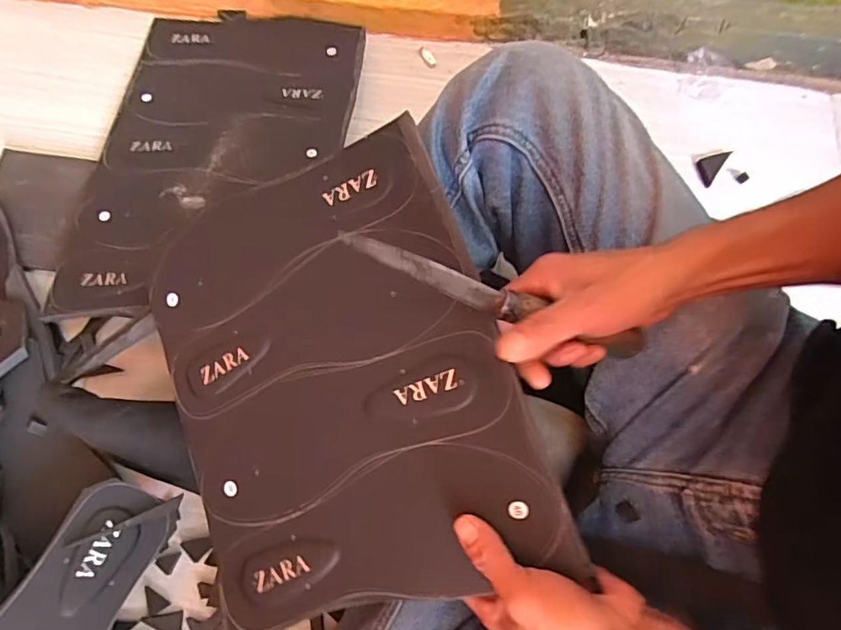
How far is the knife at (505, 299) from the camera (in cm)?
33.9
